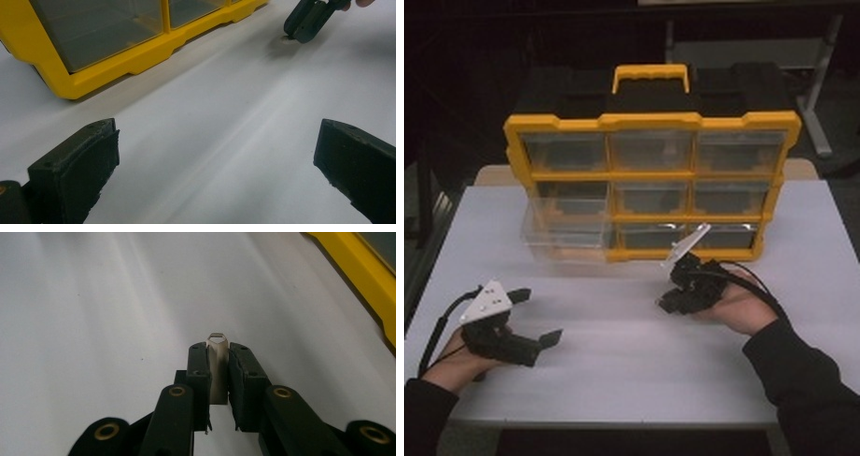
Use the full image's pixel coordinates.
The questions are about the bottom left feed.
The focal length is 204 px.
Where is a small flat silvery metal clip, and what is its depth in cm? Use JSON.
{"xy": [218, 367], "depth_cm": 9.1}
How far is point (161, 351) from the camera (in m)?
0.150
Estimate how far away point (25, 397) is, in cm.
15.1
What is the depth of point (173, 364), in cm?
14.7
